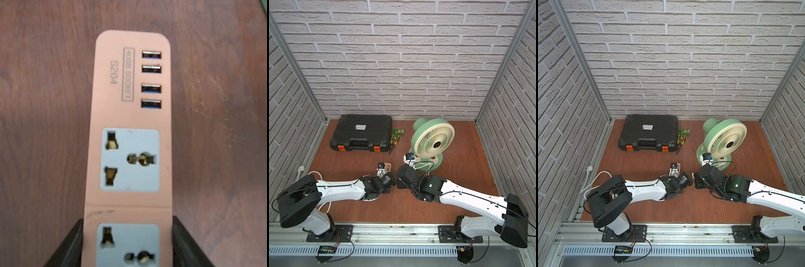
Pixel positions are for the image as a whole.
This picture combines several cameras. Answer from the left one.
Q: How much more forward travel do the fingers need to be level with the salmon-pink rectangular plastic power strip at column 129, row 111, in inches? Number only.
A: 0.5
